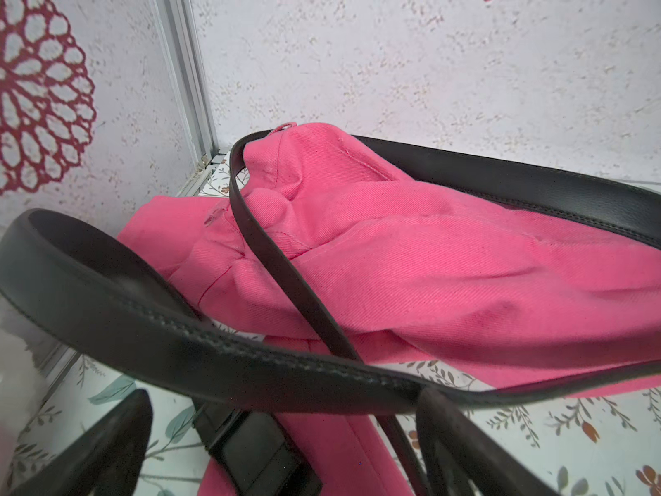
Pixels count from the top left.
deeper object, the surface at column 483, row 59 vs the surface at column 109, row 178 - The surface at column 483, row 59.
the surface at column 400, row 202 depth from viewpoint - 222mm.
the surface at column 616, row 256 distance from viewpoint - 214mm.
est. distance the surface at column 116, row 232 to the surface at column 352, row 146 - 288mm.
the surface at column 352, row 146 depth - 279mm.
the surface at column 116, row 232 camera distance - 299mm.
